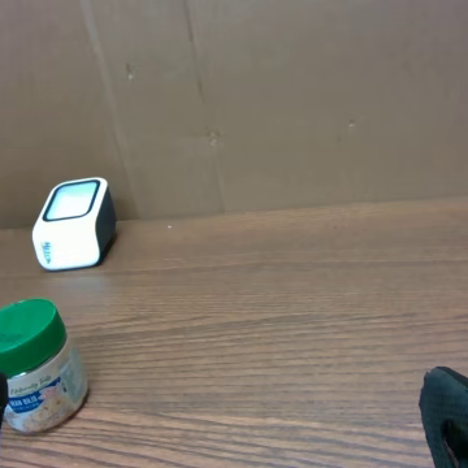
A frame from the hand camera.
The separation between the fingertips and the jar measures 25.3 centimeters.
